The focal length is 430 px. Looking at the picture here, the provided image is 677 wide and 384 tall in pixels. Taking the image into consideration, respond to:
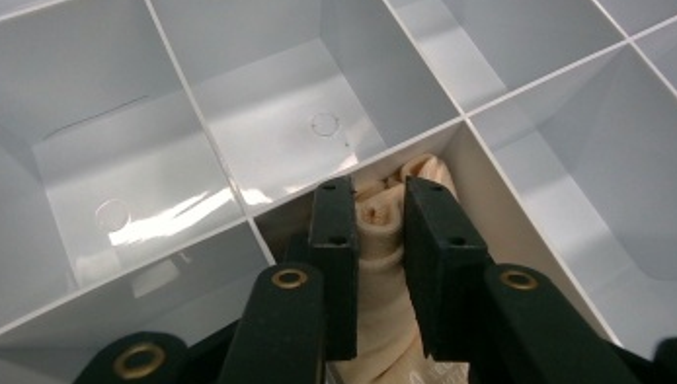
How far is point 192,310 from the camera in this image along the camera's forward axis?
0.14 m

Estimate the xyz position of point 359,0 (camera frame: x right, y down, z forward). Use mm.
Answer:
(7, -62, 136)

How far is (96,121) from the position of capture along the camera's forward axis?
0.16 m

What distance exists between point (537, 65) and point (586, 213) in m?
0.06

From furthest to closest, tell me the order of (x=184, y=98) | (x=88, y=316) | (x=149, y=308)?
(x=184, y=98) → (x=149, y=308) → (x=88, y=316)

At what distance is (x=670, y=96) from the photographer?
121 millimetres

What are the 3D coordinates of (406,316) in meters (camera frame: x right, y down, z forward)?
(0.016, 0.029, 0.099)

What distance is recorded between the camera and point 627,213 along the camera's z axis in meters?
0.15

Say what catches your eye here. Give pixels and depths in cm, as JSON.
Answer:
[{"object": "beige rolled cloth", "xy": [383, 277], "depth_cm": 9.2}]

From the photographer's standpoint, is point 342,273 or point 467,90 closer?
point 342,273

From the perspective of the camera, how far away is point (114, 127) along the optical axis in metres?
0.16

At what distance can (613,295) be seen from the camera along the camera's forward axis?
152 mm

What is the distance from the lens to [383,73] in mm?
143

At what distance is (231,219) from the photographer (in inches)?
5.98

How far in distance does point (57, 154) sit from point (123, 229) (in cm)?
4.0

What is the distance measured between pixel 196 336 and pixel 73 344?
35mm

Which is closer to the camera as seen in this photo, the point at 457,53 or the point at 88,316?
the point at 88,316

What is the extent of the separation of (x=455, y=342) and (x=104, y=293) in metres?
0.08
